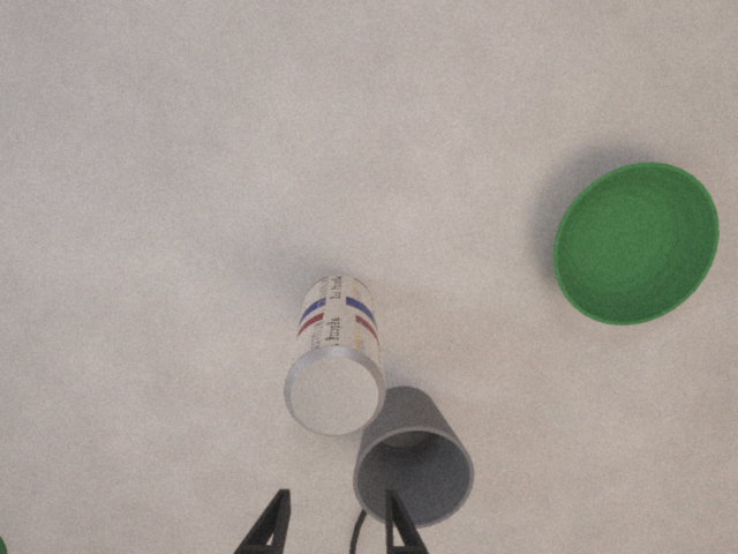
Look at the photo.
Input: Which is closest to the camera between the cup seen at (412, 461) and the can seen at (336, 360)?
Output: the can
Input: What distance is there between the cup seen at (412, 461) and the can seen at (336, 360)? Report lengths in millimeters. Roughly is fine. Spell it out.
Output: one hundred ninety-five millimetres
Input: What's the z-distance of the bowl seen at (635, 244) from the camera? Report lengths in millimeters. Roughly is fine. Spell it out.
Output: three hundred seventy-five millimetres
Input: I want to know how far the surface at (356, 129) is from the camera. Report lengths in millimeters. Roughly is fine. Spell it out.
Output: three hundred forty-seven millimetres
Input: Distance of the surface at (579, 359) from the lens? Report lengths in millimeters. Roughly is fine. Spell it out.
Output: four hundred six millimetres
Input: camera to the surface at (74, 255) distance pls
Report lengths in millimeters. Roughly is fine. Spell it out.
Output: three hundred sixty-five millimetres
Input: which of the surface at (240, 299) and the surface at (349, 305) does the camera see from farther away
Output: the surface at (240, 299)
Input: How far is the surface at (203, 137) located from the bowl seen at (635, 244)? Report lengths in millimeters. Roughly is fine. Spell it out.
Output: three hundred twenty-four millimetres
